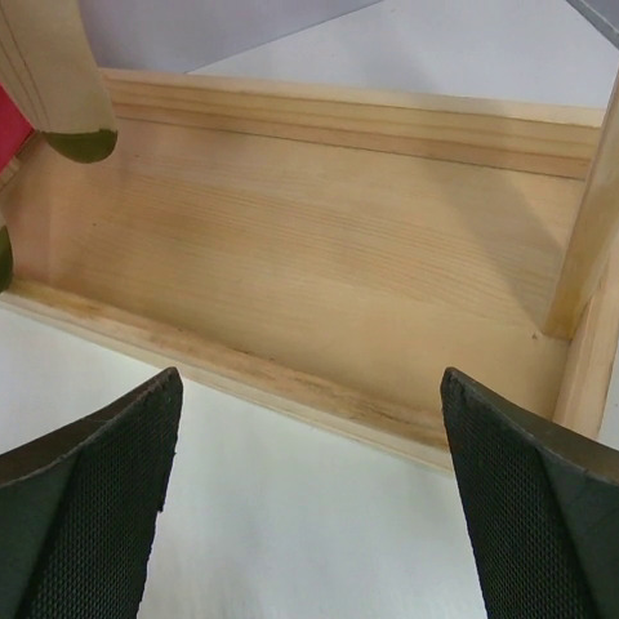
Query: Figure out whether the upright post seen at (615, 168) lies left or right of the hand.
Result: right
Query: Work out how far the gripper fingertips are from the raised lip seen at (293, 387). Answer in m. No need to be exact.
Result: approximately 0.12 metres
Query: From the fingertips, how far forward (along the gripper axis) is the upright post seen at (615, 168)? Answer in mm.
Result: approximately 74 millimetres
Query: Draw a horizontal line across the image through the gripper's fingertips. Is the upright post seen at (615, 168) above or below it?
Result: above
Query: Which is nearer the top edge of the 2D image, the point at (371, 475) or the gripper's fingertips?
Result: the gripper's fingertips
